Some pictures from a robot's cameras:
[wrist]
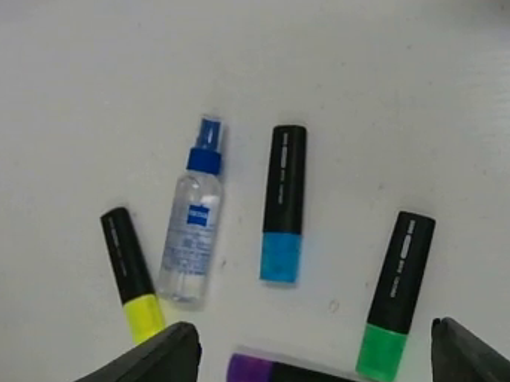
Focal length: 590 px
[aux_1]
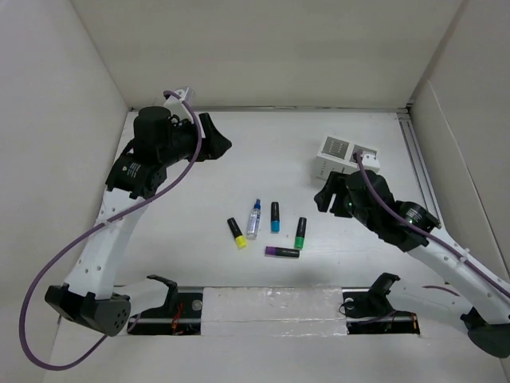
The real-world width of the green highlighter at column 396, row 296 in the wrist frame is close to 1.0 in.
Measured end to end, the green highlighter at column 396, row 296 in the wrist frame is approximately 4.1 in.
